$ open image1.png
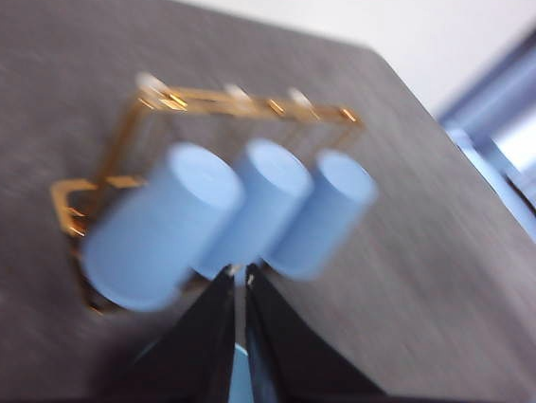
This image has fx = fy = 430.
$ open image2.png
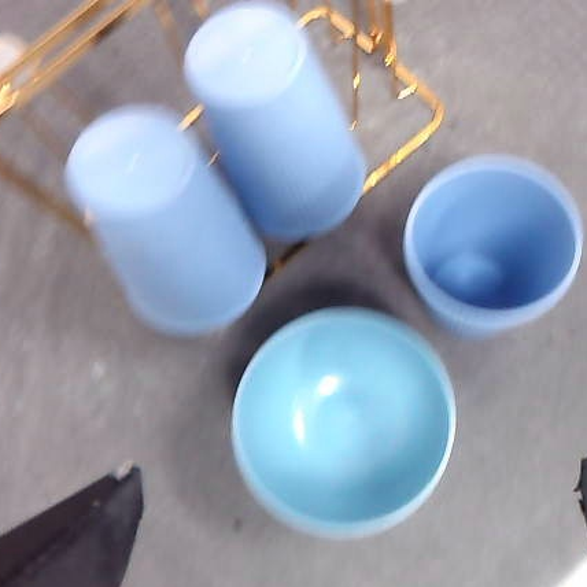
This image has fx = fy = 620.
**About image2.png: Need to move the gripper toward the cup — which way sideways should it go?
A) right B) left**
A

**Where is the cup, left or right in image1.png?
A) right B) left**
B

